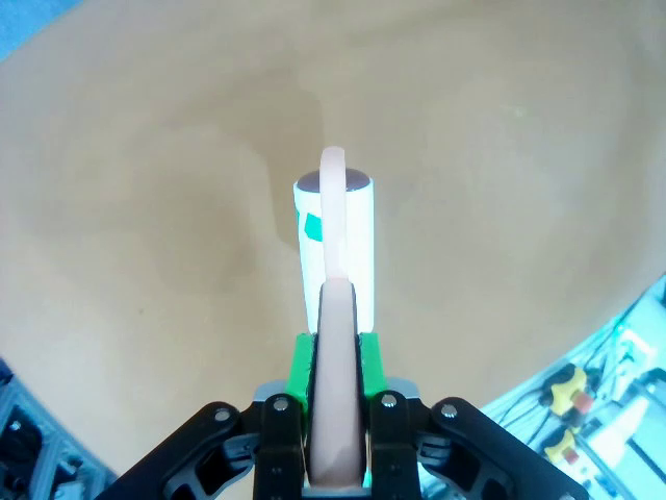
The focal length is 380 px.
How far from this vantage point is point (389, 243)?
33.0cm

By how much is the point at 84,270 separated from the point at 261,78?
0.694 ft

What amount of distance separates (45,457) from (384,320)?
1474mm

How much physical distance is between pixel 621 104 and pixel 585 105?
8.2 cm

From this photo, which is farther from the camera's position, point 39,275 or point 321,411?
point 39,275

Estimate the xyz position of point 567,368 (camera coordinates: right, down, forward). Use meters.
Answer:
(0.486, 0.232, 0.650)

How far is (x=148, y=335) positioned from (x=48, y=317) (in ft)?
0.33

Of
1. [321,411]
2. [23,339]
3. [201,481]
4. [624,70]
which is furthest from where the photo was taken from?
[624,70]

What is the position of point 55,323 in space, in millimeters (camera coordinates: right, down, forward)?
(-254, 62, 278)

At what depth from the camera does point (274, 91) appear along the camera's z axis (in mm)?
256

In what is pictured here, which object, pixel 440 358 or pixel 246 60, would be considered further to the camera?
pixel 440 358

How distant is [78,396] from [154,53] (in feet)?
1.09

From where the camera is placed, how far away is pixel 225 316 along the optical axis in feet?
1.05

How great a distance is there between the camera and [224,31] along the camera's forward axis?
0.753 feet

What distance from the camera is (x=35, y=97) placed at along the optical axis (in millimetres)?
207

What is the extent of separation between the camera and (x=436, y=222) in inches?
13.12

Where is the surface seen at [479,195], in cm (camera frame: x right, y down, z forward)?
(13.8, -5.7, 33.3)

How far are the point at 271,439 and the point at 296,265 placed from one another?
0.23m

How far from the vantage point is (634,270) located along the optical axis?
46.6 centimetres

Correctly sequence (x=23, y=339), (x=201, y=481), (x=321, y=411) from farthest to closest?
(x=23, y=339) > (x=321, y=411) > (x=201, y=481)

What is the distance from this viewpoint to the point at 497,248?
14.37 inches

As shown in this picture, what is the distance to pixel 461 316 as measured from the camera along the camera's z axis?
0.39m

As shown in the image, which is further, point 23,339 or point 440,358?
point 440,358
